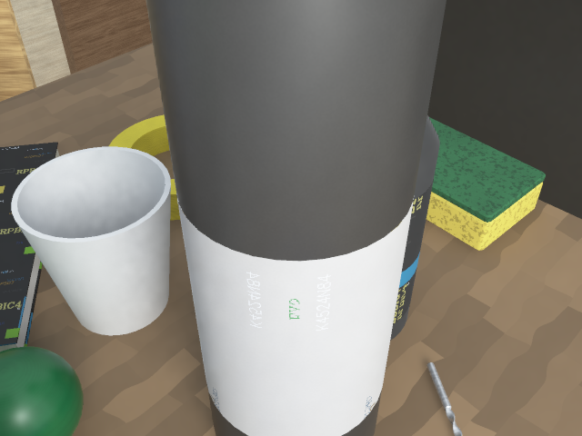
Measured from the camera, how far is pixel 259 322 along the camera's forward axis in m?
0.216

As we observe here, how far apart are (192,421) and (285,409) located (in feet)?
0.304

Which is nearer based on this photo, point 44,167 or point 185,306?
point 44,167

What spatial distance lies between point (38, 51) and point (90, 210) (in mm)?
2184

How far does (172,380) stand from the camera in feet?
1.119

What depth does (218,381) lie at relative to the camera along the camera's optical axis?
0.261 metres

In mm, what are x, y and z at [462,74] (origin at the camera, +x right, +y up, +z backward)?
(210, 175, -743)

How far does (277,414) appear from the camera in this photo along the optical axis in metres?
0.252

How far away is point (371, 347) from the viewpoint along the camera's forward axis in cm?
24.1

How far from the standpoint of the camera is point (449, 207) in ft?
1.377

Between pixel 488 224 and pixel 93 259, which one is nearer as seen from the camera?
pixel 93 259

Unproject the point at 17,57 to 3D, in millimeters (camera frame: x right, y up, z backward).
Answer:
(-541, 317, -1201)

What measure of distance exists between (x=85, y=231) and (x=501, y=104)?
533 mm

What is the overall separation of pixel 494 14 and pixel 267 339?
0.581 meters

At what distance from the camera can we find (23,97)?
0.583 m

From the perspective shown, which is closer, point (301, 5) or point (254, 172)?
point (301, 5)

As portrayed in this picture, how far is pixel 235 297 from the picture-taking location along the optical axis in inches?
8.35
